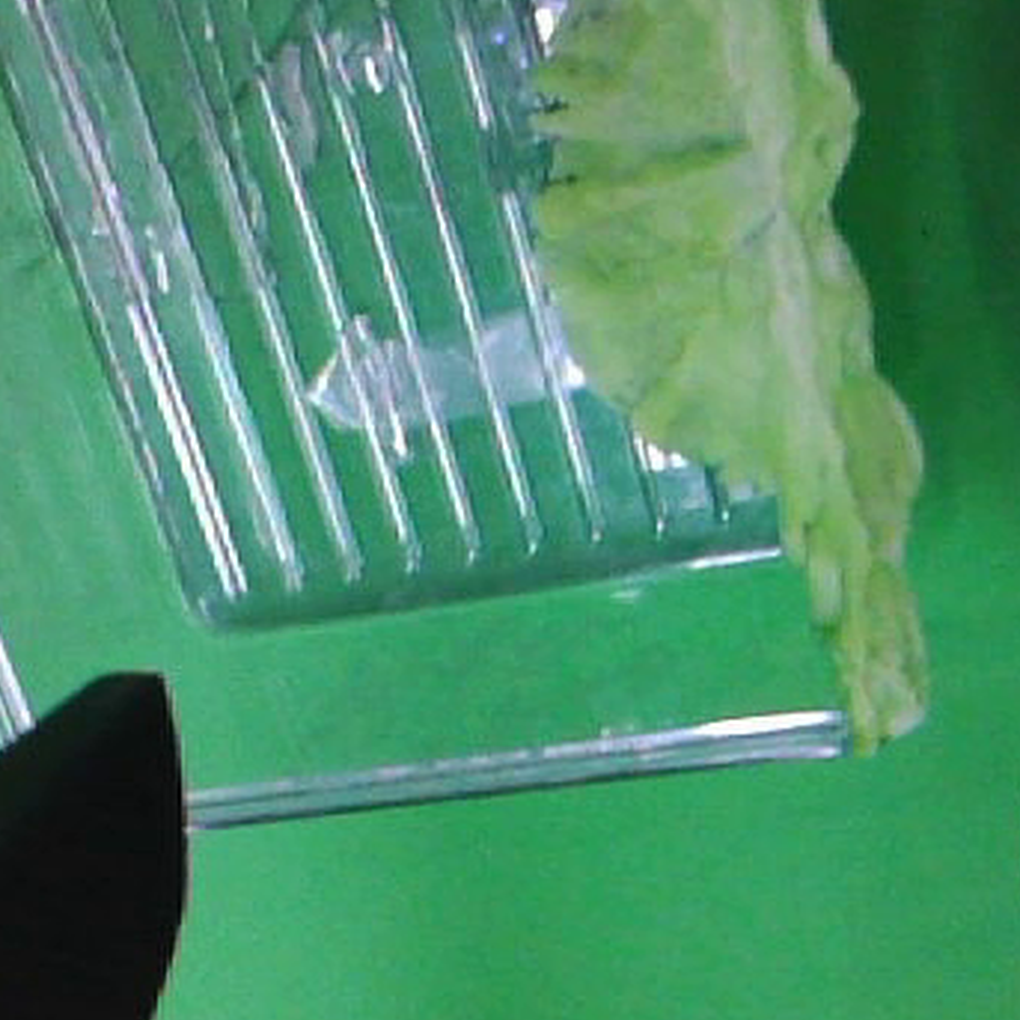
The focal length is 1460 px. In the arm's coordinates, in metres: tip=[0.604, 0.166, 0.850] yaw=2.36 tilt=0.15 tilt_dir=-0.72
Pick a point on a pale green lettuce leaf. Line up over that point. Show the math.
Pale green lettuce leaf: at (700, 269)
Spot straight below the gripper: (697, 336)
Offset right in the image ≈ 0.001 m
Offset up in the image ≈ 0.011 m
Image right, in the arm's axes = (cos(yaw), sin(yaw)) = (cos(2.36), sin(2.36)) = (-0.710, 0.704)
Image up, in the arm's axes = (-sin(yaw), cos(yaw)) = (-0.704, -0.710)
Move = offset right × image right + offset up × image up = 0.001 × (-0.710, 0.704) + 0.011 × (-0.704, -0.710) = (-0.008, -0.007) m
New position = tip + move = (0.604, 0.166) + (-0.008, -0.007) = (0.596, 0.159) m
Length of the move = √((-0.008)² + (-0.007)²) = 0.011 m
Lined up before the move (within 0.02 m)? 0.011 < 0.02, so yes
